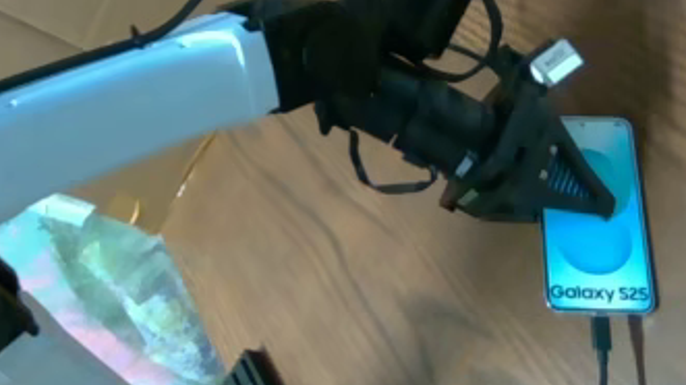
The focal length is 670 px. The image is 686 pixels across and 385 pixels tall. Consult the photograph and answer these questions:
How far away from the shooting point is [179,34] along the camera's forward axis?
0.363m

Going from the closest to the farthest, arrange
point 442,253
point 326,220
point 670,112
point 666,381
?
point 666,381 → point 670,112 → point 442,253 → point 326,220

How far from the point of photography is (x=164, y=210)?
101.4 cm

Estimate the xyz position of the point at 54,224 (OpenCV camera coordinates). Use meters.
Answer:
(-0.411, 0.047, 0.956)

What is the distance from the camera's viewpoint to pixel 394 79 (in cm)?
42.1

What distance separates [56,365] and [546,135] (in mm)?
324

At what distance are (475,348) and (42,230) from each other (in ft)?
2.244

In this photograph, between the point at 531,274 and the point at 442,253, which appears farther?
the point at 442,253

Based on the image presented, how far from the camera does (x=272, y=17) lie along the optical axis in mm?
373

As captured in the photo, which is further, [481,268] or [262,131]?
[262,131]

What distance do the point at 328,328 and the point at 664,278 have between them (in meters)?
0.330

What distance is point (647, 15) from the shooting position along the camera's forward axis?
1.697 feet

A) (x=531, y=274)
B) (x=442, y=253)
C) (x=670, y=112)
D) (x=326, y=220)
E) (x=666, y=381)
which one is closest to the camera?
(x=666, y=381)

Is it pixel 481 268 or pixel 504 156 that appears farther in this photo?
pixel 481 268

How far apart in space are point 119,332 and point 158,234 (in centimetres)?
19.9

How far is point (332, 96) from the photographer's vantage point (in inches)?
16.11

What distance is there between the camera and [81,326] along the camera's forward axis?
1.060 metres

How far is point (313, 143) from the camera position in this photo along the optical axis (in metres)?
0.788

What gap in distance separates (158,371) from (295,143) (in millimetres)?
579

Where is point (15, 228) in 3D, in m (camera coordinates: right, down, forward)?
(-0.457, 0.051, 0.934)

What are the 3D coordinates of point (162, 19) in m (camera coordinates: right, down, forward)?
(-0.232, -0.222, 0.874)

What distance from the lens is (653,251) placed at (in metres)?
0.452

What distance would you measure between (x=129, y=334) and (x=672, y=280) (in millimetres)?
900
